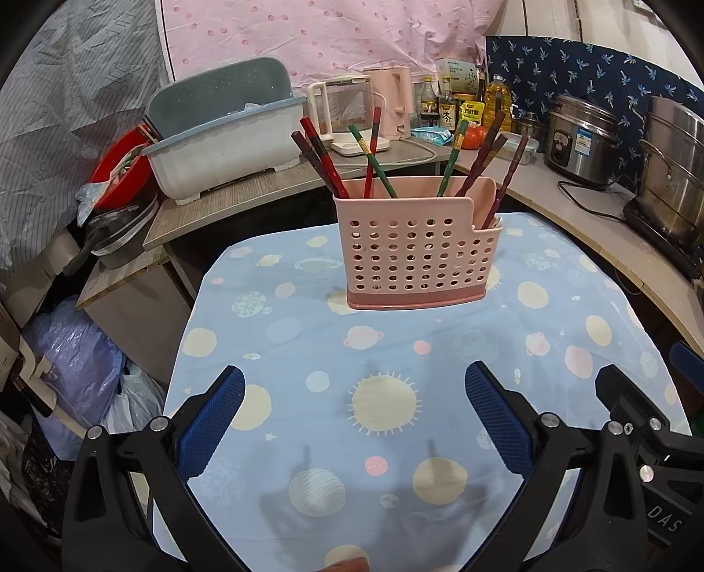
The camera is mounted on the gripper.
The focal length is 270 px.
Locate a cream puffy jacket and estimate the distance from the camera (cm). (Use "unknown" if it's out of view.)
unknown
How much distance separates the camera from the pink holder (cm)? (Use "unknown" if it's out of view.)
I'd say 27.6 centimeters.
